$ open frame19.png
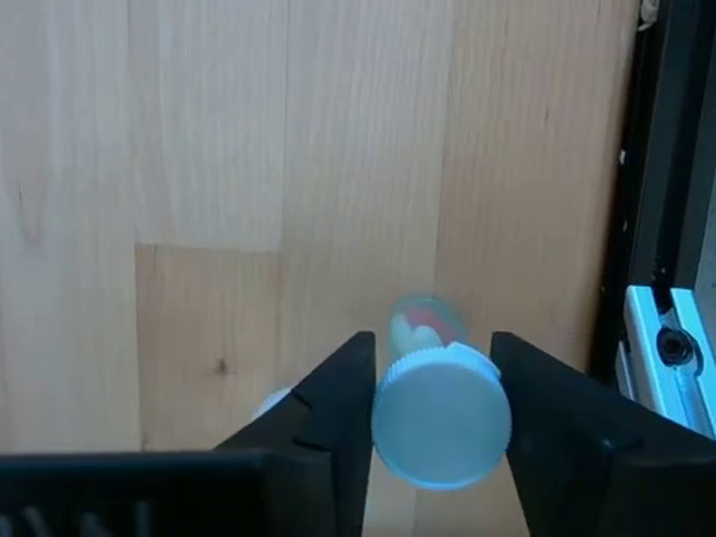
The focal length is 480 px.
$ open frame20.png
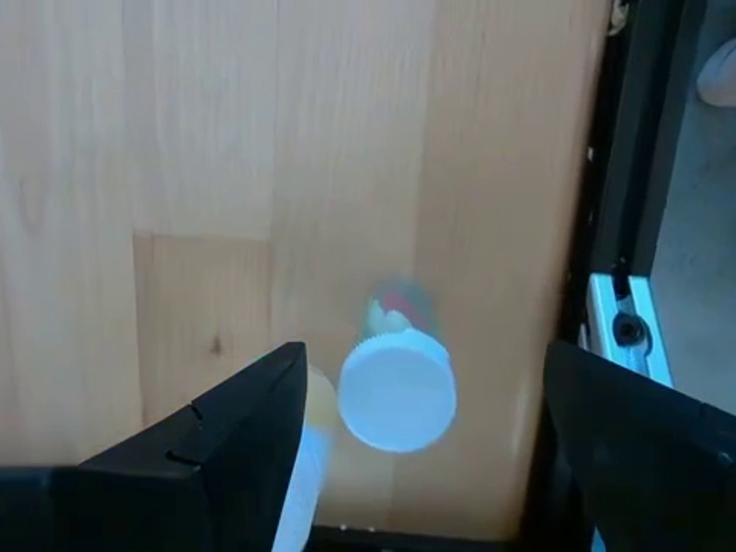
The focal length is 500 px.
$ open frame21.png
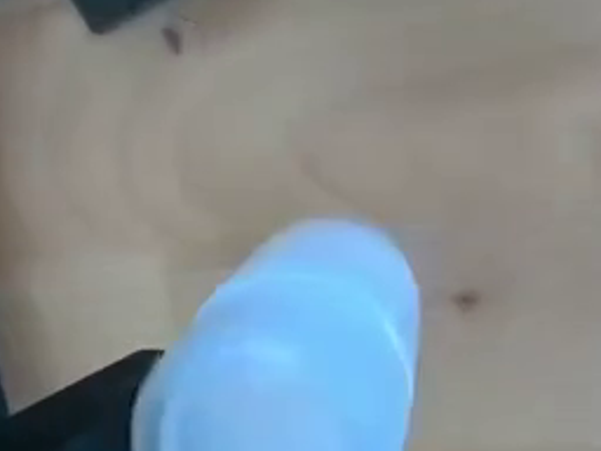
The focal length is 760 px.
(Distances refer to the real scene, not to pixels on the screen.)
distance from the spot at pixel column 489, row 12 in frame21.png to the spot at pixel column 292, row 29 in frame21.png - 0.035 meters.
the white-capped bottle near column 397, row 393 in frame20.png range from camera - 0.112 meters.
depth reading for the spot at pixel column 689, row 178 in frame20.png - 0.911 meters.
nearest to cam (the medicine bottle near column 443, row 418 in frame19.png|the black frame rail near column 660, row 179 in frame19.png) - The medicine bottle.
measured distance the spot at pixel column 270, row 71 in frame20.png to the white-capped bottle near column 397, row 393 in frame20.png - 0.108 meters.
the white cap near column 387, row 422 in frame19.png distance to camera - 0.087 meters.
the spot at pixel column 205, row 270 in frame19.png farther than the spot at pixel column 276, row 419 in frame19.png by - 0.092 meters.
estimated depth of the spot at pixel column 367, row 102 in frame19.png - 0.144 meters.
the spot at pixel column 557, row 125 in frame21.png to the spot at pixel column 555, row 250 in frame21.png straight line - 0.022 meters.
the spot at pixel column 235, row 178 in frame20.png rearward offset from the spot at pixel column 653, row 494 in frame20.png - 0.099 meters.
